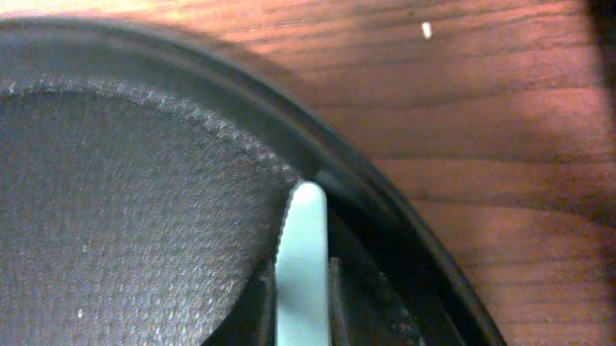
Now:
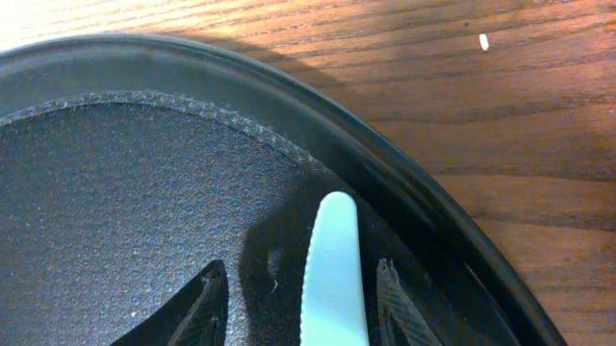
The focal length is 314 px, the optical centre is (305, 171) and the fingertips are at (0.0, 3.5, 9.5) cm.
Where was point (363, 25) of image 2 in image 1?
[312, 13]
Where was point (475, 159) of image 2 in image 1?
[418, 143]
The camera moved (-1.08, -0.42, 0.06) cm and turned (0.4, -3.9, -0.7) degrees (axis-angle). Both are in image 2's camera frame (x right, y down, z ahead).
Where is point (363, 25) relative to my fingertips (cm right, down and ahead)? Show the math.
In image 1: (312, 13)
Lens distortion: small
Corrected for the turn = (312, 13) rotated by (-0.4, 3.9, 0.7) degrees = (335, 15)
Parallax in x = 335 - 363 = -28 px
Pixels from centre = 335 - 305 = 30 px
Depth = (focal length * move right - pixels from centre * move ahead) / parallax = (314 * (-1.08) - 30 * 0.06) / (-28) = (-339.12 - 1.8) / (-28) = -340.92 / (-28) = 12.2 cm
Right of the camera = (x - centre x) * depth / focal length = (363 - 305) * 12.2 / 314 = 2.3 cm
Down from the camera = (y - centre y) * depth / focal length = (25 - 171) * 12.2 / 314 = -5.7 cm
From the fingertips = (right, down, depth) - fingertips = (2.3, -5.7, 12.2) - (0.0, 3.5, 9.5) = (2.3, -9.2, 2.7) cm
Between the fingers? no
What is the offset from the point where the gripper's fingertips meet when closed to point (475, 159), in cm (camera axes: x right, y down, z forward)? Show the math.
In image 1: (418, 143)
Lens distortion: small
Corrected for the turn = (418, 143) rotated by (-0.4, 3.9, 0.7) degrees = (443, 146)
Parallax in x = 443 - 475 = -32 px
Pixels from centre = 443 - 305 = 138 px
Depth = (focal length * move right - pixels from centre * move ahead) / parallax = (314 * (-1.08) - 138 * 0.06) / (-32) = (-339.12 - 8.28) / (-32) = -347.4 / (-32) = 10.9 cm
Right of the camera = (x - centre x) * depth / focal length = (475 - 305) * 10.9 / 314 = 5.9 cm
Down from the camera = (y - centre y) * depth / focal length = (159 - 171) * 10.9 / 314 = -0.4 cm
From the fingertips = (right, down, depth) - fingertips = (5.9, -0.4, 10.9) - (0.0, 3.5, 9.5) = (5.9, -3.9, 1.4) cm
Between the fingers? no
